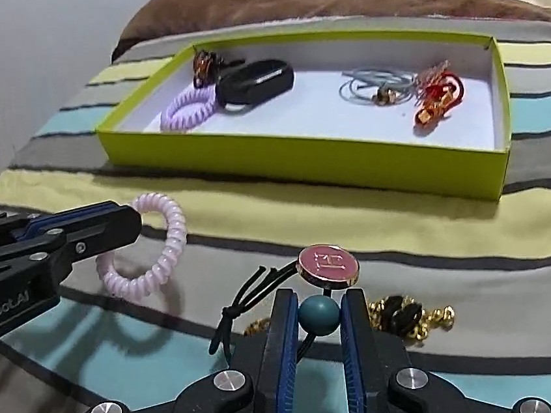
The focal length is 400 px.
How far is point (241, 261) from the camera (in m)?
0.198
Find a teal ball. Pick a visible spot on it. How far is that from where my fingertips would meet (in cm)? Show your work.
Where the fingertips would meet: at (318, 312), depth: about 12.9 cm
Teal ball: at (319, 312), depth: about 11.7 cm
Ahead = object depth - fingertip depth = 11.7 - 12.9 = -1.2 cm
Right of the fingertips: about 0.0 cm
Down from the fingertips: about -0.3 cm
Distance = sqrt(ahead^2 + right^2 + down^2) = sqrt((-1.2)^2 + 0.0^2 + (-0.3)^2) = 1.2 cm
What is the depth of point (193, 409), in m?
0.066
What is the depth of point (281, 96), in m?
0.308
